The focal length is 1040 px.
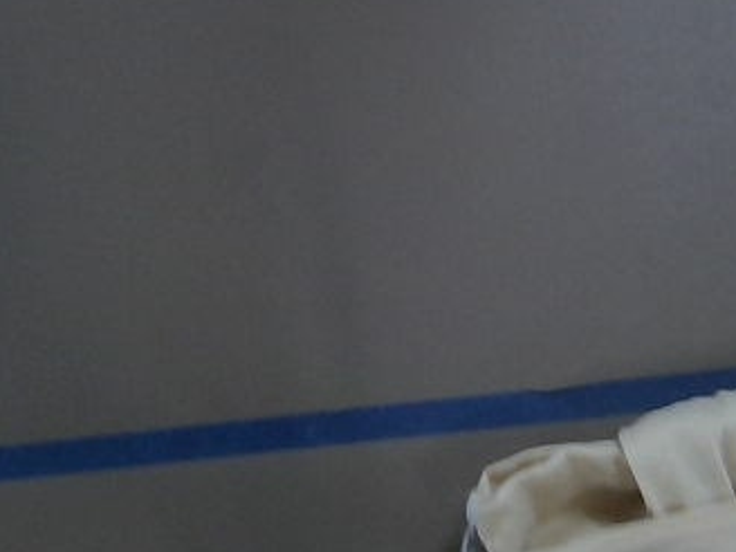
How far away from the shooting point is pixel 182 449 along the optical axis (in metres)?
0.310

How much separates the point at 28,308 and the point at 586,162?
180 millimetres

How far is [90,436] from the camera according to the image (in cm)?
31.4

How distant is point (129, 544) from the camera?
0.996 feet

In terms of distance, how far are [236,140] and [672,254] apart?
0.464 ft

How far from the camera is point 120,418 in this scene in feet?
1.033

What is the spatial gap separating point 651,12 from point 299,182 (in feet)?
0.417

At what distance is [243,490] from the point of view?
0.304m

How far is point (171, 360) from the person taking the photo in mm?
319

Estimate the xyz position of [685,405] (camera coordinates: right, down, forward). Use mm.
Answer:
(92, 37, 298)

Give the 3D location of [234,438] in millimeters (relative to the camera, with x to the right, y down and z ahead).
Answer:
(-40, 48, 310)

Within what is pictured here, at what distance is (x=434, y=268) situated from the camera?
12.61 inches

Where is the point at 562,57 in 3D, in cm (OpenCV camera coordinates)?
(6.3, -7.0, 33.7)

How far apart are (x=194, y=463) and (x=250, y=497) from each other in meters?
0.020

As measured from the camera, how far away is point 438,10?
345mm

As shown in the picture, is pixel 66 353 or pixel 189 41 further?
pixel 189 41

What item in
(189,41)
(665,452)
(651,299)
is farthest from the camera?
(189,41)

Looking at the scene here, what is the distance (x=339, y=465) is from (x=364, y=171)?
0.305 feet

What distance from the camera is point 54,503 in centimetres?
30.9

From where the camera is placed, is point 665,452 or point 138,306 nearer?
point 665,452

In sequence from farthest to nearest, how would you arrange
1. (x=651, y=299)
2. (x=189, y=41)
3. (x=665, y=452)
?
(x=189, y=41) → (x=651, y=299) → (x=665, y=452)

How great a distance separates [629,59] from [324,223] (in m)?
0.111

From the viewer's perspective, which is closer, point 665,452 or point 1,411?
point 665,452
